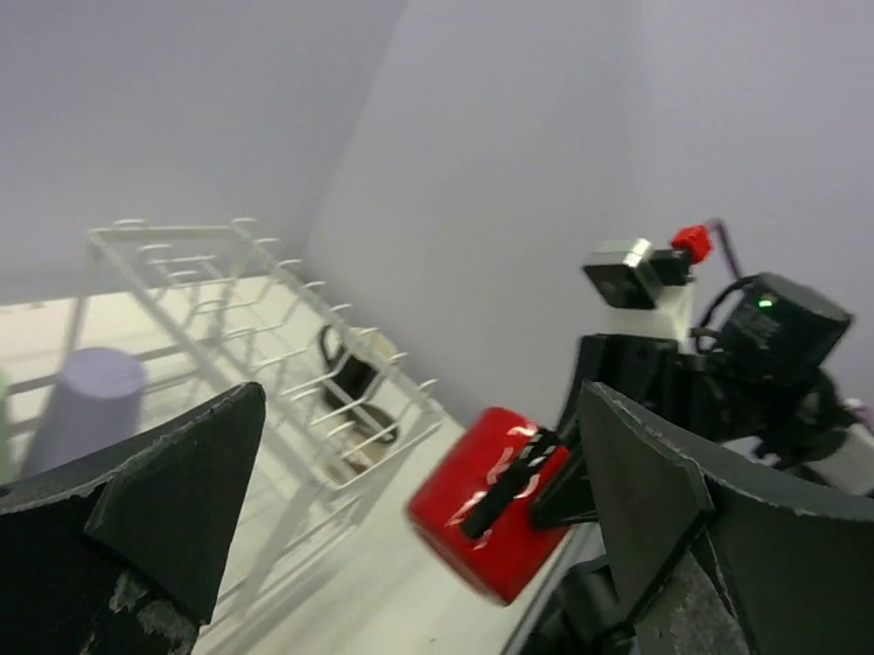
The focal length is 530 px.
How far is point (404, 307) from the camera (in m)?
0.999
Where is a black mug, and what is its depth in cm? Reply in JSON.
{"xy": [357, 374], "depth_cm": 74.0}
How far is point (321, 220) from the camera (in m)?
1.065
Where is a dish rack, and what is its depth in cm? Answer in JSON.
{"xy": [265, 330], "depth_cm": 85.9}
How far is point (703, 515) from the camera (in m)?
0.080
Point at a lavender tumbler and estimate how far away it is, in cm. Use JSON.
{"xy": [96, 401], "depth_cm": 40.1}
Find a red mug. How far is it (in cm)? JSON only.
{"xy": [499, 562], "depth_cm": 28.5}
